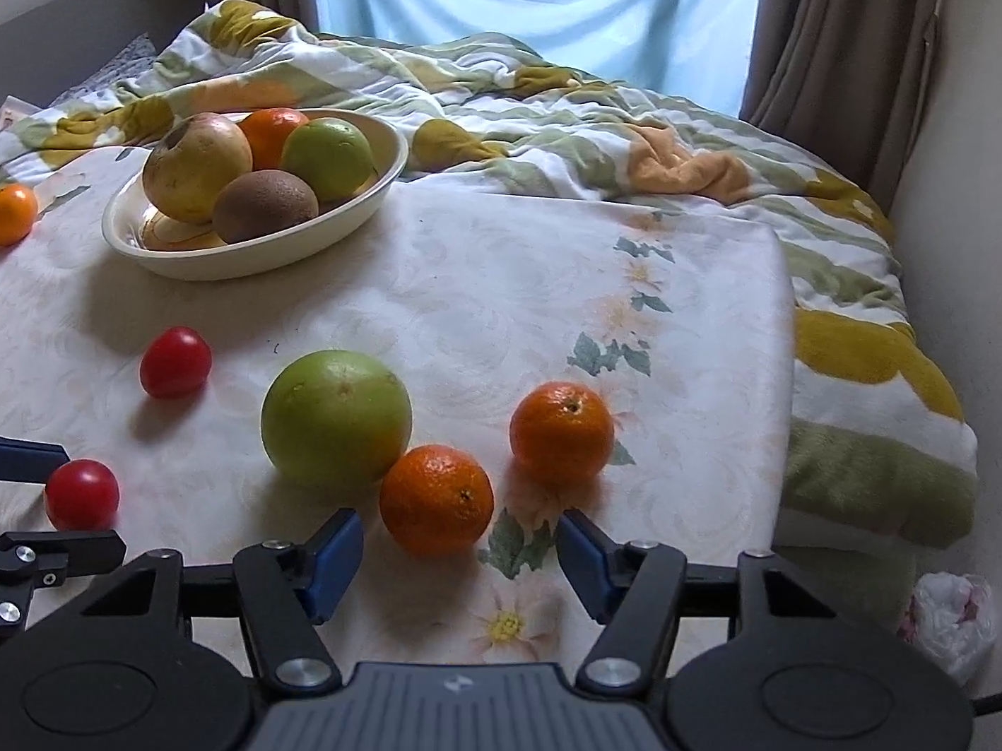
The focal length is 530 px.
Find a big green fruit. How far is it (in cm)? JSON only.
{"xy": [336, 420], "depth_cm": 15.2}
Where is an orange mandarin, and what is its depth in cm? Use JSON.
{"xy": [435, 499], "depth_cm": 15.1}
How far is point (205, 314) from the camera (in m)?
0.243
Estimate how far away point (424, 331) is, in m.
0.234
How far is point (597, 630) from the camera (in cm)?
14.8
